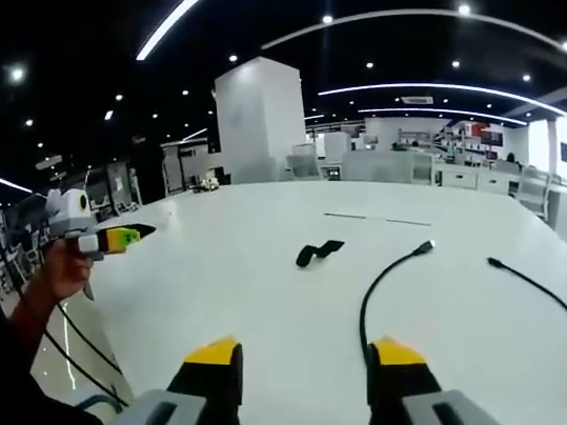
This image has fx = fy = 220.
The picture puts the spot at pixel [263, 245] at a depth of 0.45 m.
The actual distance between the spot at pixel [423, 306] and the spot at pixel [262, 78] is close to 3.28 m.
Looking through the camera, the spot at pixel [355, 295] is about 0.25 m away.
